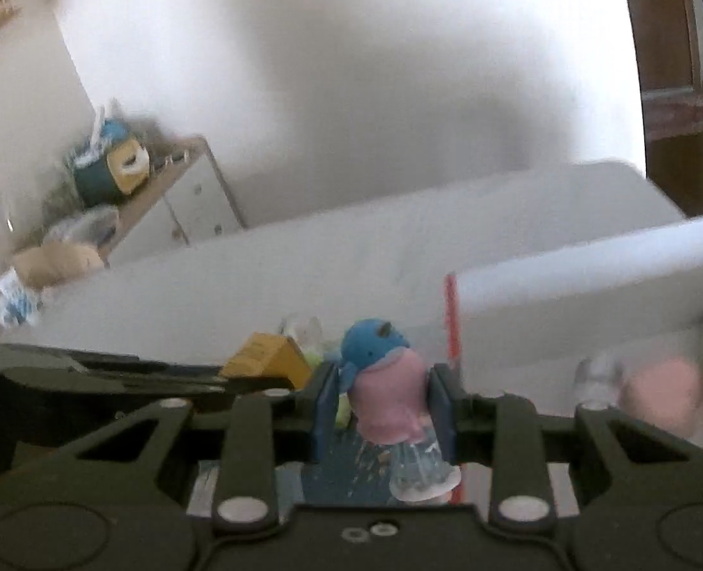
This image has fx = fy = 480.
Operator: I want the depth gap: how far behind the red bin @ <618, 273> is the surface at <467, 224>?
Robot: 262mm
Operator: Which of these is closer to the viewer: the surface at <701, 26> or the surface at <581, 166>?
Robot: the surface at <581, 166>
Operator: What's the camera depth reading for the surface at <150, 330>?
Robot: 635mm
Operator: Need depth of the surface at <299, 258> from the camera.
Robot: 651mm
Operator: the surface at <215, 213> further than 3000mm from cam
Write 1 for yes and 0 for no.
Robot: 0
